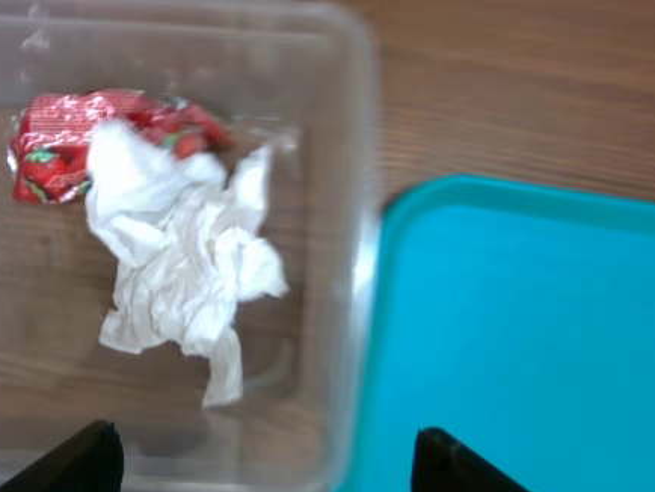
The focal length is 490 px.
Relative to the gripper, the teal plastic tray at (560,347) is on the right.
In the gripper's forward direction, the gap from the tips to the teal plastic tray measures 6.0 inches.
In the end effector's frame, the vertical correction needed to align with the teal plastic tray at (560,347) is 3.3 inches down.
